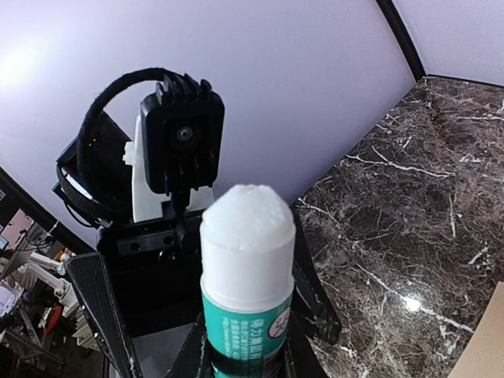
(1) If I want the fingers aimed exactly at the teal-and-white glue stick seen at x=248, y=228, how do I shift them without going forward? Give it in centimeters. Just the number. Positive means right and up.
Solution: (+0.0, +5.5)
